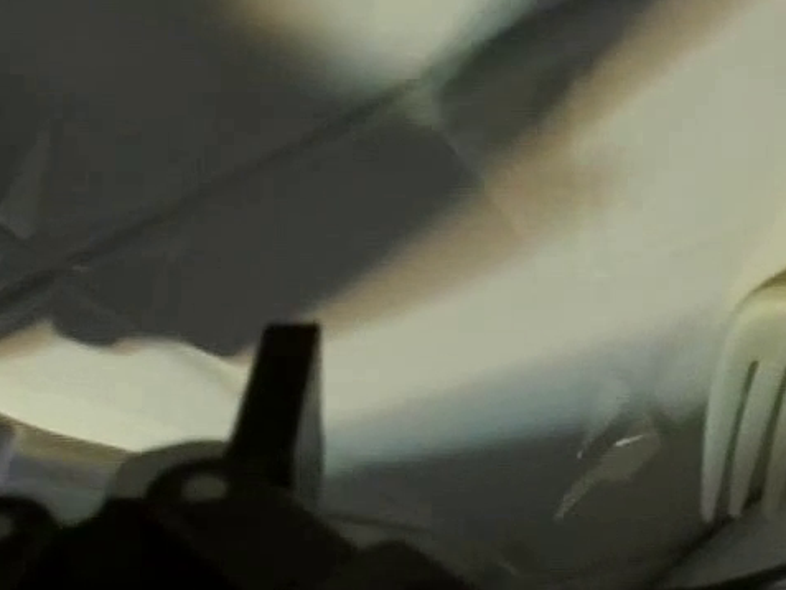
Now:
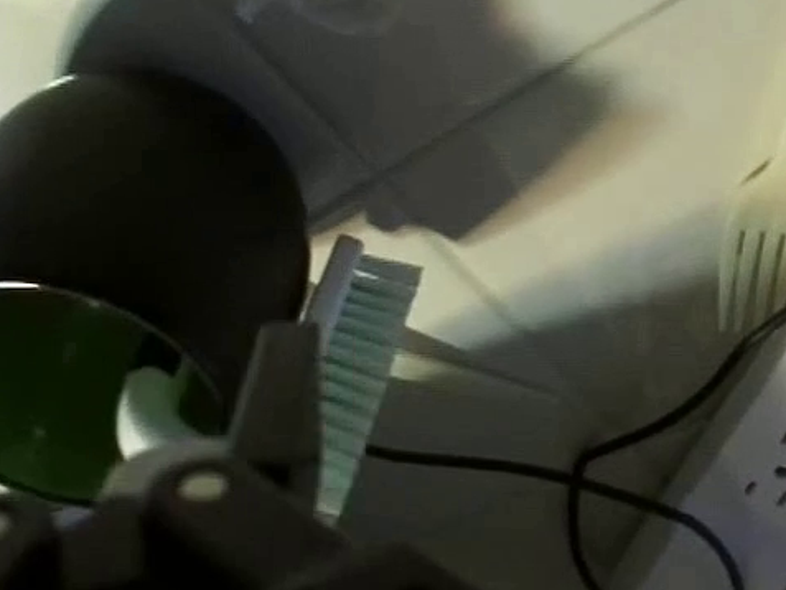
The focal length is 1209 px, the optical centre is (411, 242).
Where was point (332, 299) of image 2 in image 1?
out of view
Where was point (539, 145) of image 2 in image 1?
[361, 228]
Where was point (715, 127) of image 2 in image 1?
[716, 204]
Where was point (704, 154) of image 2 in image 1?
[689, 244]
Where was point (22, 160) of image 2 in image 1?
out of view
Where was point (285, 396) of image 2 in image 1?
on the gripper
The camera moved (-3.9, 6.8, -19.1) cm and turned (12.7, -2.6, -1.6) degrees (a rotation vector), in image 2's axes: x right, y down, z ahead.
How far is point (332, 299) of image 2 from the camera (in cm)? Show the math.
Same point in image 1: out of view, so can't triangulate
Depth ~ 34.2 cm
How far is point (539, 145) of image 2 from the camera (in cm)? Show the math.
Same point in image 1: (361, 228)
Lens distortion: small
Without the rotation = (361, 228) rotated by (-12.7, 2.6, 1.6) degrees = (412, 499)
Disparity in y = 499 - 145 = 354 px
Pixels from centre = 499 - 242 = 257 px
Depth = (focal length * move down - pixels from centre * move ahead) / disparity = (1209 * 6.8 - 257 * (-19.1)) / 354 = (8221.2 - (-4908.7)) / 354 = 13129.9 / 354 = 37.1 cm
